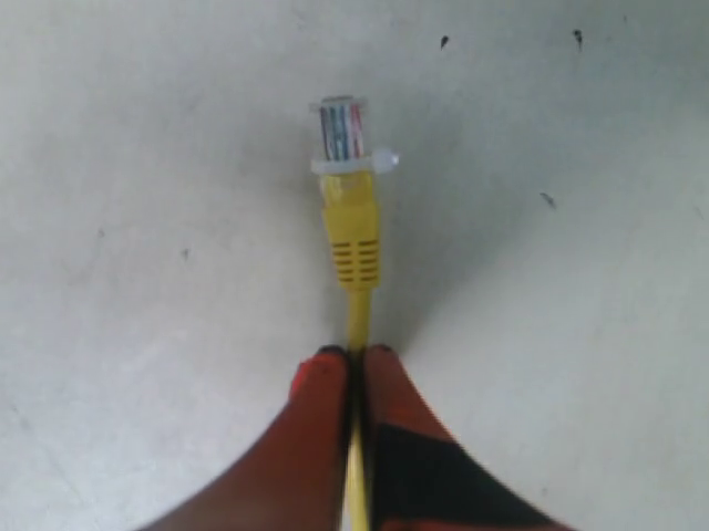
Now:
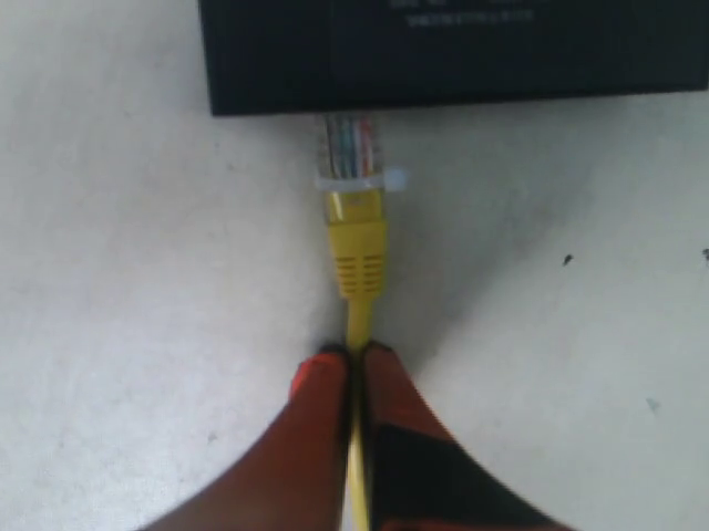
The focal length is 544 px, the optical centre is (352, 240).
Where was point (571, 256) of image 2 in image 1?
[448, 38]
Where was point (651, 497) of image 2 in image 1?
[560, 302]
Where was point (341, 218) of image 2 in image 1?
moved
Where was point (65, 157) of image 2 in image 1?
out of view
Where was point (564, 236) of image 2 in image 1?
[440, 18]
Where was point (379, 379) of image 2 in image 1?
on the gripper
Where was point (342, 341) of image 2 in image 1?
moved
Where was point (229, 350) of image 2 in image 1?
[121, 132]
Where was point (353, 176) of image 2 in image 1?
moved
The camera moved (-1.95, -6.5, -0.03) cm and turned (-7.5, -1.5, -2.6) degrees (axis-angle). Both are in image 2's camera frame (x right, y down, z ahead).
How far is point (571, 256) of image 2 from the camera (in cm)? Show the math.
Same point in image 1: (448, 38)
Lens distortion: small
Without the rotation = (448, 38) rotated by (7.5, 1.5, 2.6) degrees = (480, -44)
Parallax in y = -44 - 256 = -300 px
Pixels from centre = -44 - 240 = -284 px
Depth = (focal length · move down - pixels from centre · move ahead) / parallax = (544 · (-6.5) - (-284) · (-0.03)) / (-300) = (-3536 - 8.52) / (-300) = -3544.52 / (-300) = 11.8 cm
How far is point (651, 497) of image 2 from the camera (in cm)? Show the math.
Same point in image 1: (560, 302)
Lens distortion: small
Without the rotation = (560, 302) rotated by (7.5, 1.5, 2.6) degrees = (573, 241)
Parallax in y = 241 - 497 = -256 px
Pixels from centre = 241 - 240 = 1 px
Depth = (focal length · move down - pixels from centre · move ahead) / parallax = (544 · (-6.5) - 1 · (-0.03)) / (-256) = (-3536 - (-0.03)) / (-256) = -3535.97 / (-256) = 13.8 cm
